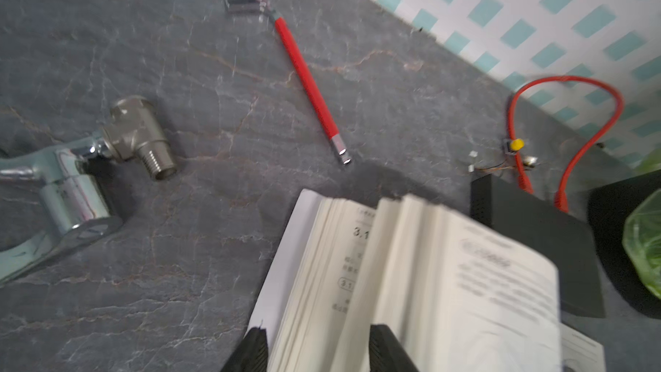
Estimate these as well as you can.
[request] The arm nudges the book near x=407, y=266 directly toward the red-handled hex key near x=247, y=5. In which image direction does the book move, right or left?
1. right 2. left
[reply] 2
[request] Were this image turned on its side counterclockwise, would the chrome faucet be shown above or below the book?
1. above 2. below
[reply] 2
[request] To put a marker next to the red-handled hex key near x=247, y=5 on the side nearest the chrome faucet, should it go on the left or right of the red-handled hex key near x=247, y=5 in the photo?
1. left 2. right
[reply] 1
[request] If only the gripper can be moved, which way, right or left, should it go in the camera image to line up with the yellow button near x=516, y=145?
1. right 2. left
[reply] 1
[request] If I tell the robot to shift its gripper rightward in the camera frame, will that help it reach the yellow button near x=516, y=145?
1. no 2. yes
[reply] 2
[request] Moving straight at a fixed speed, which of the red-handled hex key near x=247, y=5 or the book would take the camera fewer seconds to touch?
1. the red-handled hex key 2. the book
[reply] 2
